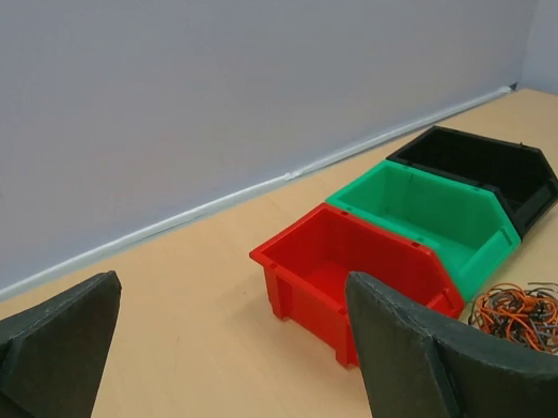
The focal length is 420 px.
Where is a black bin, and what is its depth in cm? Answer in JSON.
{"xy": [516, 171], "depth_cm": 53.4}
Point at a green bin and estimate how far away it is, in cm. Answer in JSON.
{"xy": [454, 217], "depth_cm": 49.5}
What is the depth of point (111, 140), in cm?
56.1
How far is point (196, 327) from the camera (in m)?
0.473
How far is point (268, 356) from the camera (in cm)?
42.8
